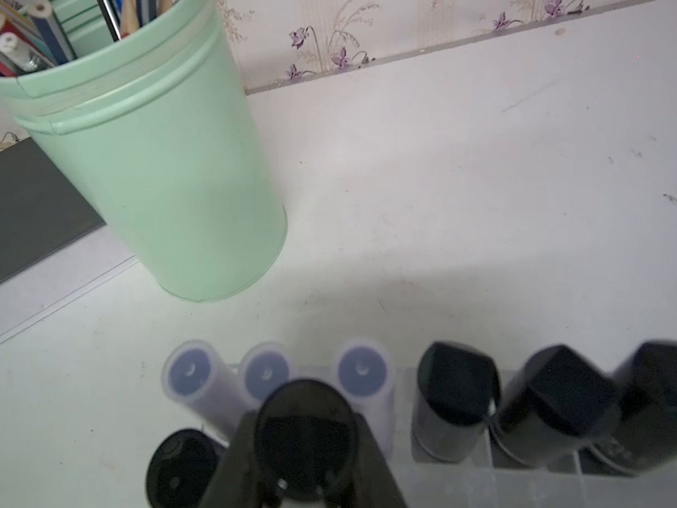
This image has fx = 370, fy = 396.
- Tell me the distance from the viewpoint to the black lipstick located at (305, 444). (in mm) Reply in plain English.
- The z-distance from the camera to the black lipstick located at (305, 444) is 73 mm.
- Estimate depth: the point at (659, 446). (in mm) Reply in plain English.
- Along the camera's viewing axis, the point at (659, 446) is 102 mm out.
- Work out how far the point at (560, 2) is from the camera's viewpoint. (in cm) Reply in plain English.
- In this image, the depth of the point at (560, 2) is roughly 40.7 cm.
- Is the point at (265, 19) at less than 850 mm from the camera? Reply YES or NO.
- YES
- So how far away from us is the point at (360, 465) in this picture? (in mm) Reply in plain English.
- The range from the camera to the point at (360, 465) is 78 mm.
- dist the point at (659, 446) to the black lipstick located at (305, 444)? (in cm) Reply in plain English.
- The direct distance between the point at (659, 446) and the black lipstick located at (305, 444) works out to 8.8 cm.
